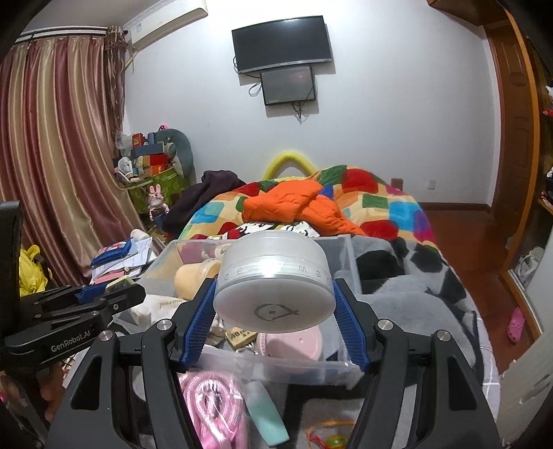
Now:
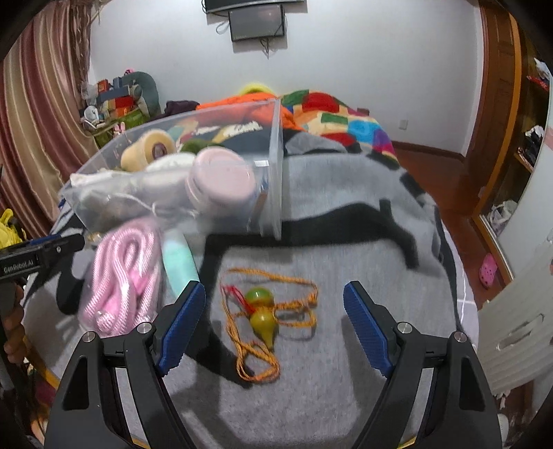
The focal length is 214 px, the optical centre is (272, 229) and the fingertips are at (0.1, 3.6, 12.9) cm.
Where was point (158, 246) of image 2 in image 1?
[242, 399]
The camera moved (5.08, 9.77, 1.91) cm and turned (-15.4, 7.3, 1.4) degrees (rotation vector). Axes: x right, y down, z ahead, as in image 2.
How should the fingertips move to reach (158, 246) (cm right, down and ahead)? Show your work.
Same point in image 1: (242, 399)
Lens distortion: too large to triangulate
Estimated depth ≈ 16.1 cm
Right of the camera ≈ -9.6 cm
Down from the camera ≈ 1.4 cm
Offset = (right, down, depth) - fingertips = (-9.6, 1.4, 16.1) - (0.1, 3.6, 12.9) = (-9.7, -2.2, 3.2) cm
Between the fingers? no
